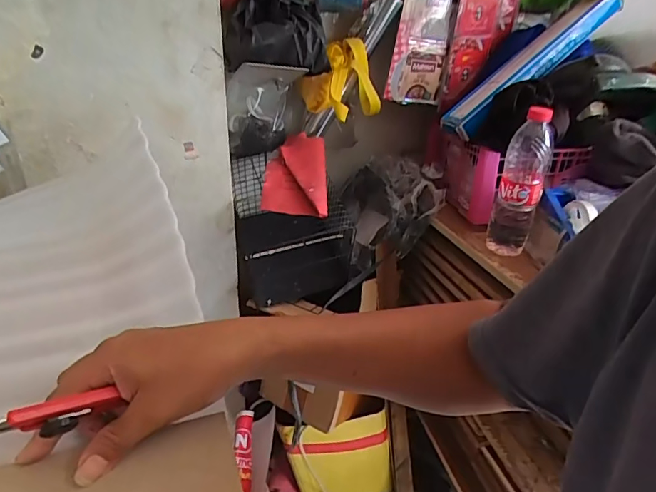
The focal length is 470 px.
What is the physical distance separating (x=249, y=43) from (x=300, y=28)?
80 millimetres

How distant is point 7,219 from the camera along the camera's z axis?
549mm

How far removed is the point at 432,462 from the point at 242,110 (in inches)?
38.04

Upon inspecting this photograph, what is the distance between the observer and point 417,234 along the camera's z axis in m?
0.86

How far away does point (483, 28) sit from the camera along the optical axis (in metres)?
0.84

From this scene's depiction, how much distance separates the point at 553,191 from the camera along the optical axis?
72.5cm

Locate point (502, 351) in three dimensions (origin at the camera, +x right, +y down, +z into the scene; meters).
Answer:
(0.128, 0.078, 0.343)

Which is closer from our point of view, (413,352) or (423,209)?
(413,352)

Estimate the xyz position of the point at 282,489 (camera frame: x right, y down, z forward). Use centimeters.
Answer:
(-11.4, 61.6, 118.6)

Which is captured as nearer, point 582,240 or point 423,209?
point 582,240

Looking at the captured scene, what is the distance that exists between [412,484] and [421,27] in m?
1.03

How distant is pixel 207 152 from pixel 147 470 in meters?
0.52

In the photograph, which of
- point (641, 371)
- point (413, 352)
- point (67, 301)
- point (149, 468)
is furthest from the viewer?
point (67, 301)

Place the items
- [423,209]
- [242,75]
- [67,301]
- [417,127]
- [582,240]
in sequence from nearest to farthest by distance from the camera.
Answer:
1. [582,240]
2. [67,301]
3. [242,75]
4. [423,209]
5. [417,127]

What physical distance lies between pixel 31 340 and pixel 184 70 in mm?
417

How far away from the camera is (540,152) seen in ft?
2.20

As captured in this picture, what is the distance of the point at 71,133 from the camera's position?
2.160 feet

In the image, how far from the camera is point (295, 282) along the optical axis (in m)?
0.90

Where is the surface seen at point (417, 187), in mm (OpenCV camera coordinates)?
(159, -105, 836)

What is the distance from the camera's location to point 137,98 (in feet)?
2.17

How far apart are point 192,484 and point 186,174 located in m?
0.53

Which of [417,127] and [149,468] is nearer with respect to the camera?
[149,468]

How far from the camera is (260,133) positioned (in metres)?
0.86
